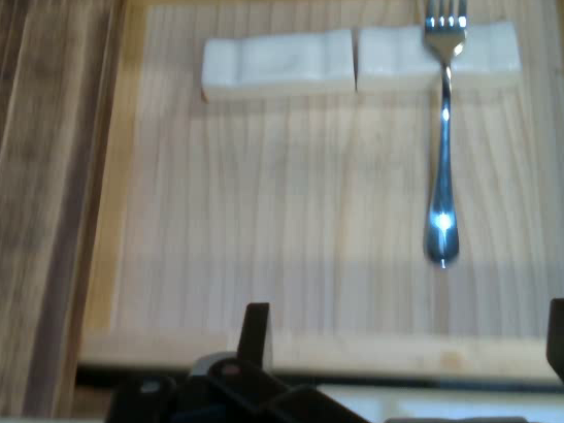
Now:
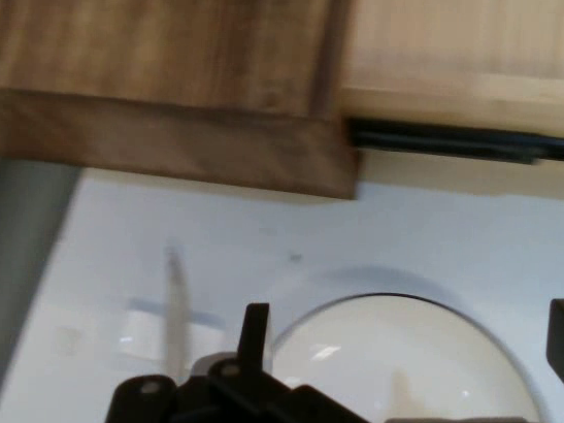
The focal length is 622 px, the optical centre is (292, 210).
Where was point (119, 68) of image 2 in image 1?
out of view
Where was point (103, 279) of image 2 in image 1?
out of view
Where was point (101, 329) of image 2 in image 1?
out of view
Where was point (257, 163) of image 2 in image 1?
hidden
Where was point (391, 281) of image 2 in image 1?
out of view
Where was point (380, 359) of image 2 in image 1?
out of view
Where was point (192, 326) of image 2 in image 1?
out of view
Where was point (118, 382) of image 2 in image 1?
out of view
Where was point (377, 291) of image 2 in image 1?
out of view
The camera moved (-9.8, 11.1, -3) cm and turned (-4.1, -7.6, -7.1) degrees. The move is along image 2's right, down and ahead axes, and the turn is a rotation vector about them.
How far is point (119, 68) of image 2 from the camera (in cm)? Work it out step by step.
In image 1: out of view, so can't triangulate
Depth: about 36.0 cm
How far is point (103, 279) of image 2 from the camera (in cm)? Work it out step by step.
In image 1: out of view, so can't triangulate
Depth: about 47.3 cm
